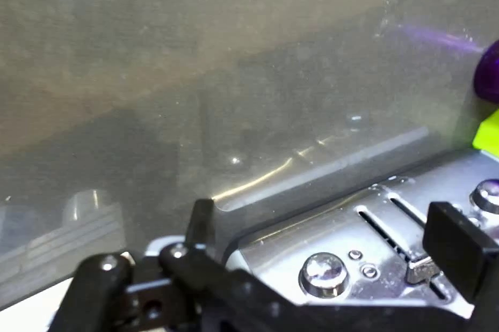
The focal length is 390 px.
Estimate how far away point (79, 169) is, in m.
0.305
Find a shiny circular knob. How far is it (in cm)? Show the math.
Location: (324, 276)
Edge pixels: (303, 265), (346, 286)
Size in the image = √((346 - 303)² + (286 - 265)²) = 48 px
Actual size ≈ 3.7 cm
Distance = focal length · actual size / size in the image = 390 · 3.7 / 48 = 30.1 cm
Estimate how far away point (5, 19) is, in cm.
24.6
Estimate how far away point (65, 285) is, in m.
0.344
